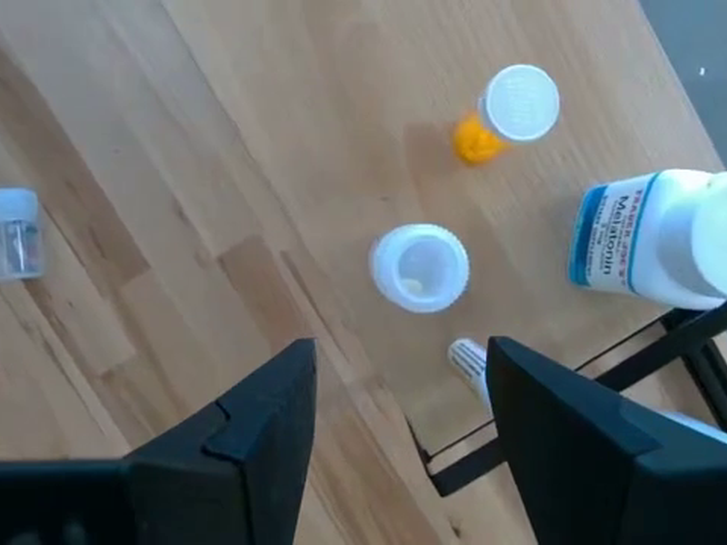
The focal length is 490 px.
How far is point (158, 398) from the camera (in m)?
0.374
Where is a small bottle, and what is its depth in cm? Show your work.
Position in the image: (515, 115)
Edges: (489, 81), (516, 143)
Span in the image = sqrt((516 - 489)^2 + (143 - 81)^2) = 68 px
Actual span ≈ 2.3 cm
Distance from the camera = focal length * actual span / span in the image = 490 * 2.3 / 68 = 16.6 cm
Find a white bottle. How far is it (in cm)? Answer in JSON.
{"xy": [691, 239], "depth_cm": 15.2}
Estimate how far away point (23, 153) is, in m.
0.358
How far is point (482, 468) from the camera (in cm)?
20.9
